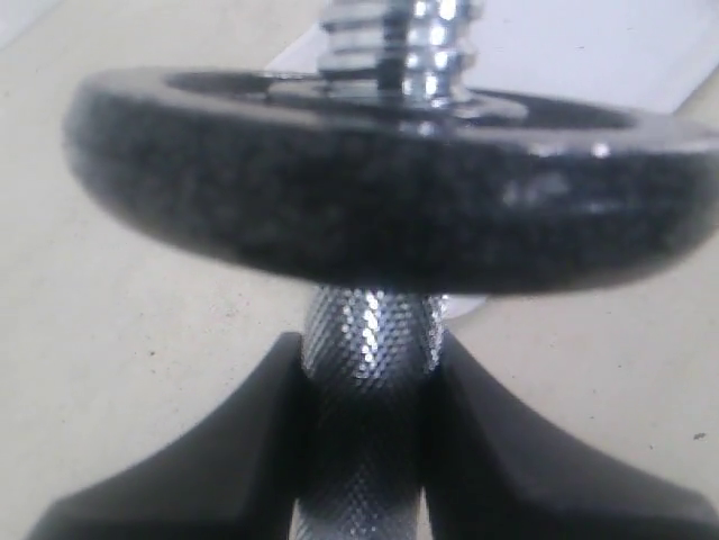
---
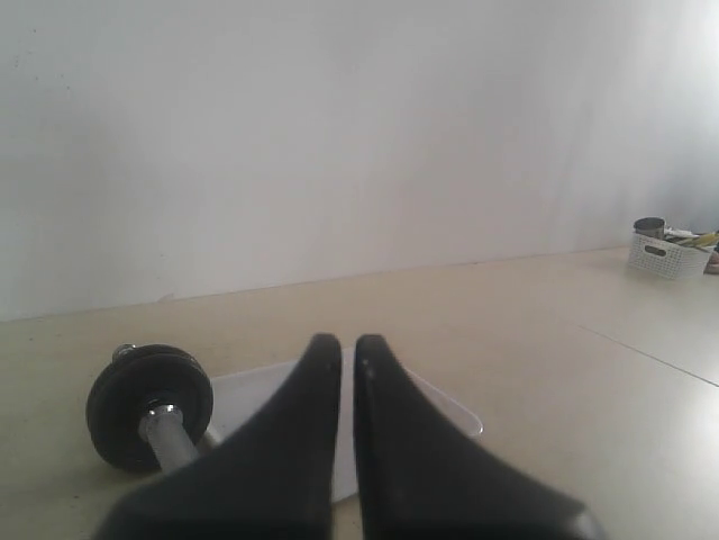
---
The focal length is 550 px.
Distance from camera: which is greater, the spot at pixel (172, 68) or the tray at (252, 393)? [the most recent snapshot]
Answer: spot at pixel (172, 68)
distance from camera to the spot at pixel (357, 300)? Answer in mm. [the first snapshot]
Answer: 95
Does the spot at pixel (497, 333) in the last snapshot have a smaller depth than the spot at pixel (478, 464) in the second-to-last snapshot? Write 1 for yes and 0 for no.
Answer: 0
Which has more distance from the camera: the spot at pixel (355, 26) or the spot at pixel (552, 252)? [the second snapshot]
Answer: spot at pixel (552, 252)
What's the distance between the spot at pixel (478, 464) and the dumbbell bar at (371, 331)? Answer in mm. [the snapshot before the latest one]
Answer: 29
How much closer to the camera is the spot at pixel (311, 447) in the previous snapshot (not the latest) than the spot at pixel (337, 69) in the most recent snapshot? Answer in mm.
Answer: 598
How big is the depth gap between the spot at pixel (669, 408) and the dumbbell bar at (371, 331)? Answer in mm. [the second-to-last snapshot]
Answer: 117
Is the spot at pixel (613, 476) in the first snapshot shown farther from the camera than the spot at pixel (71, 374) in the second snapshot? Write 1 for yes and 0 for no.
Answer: 0
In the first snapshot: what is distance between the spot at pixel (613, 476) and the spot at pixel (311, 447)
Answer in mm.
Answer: 55
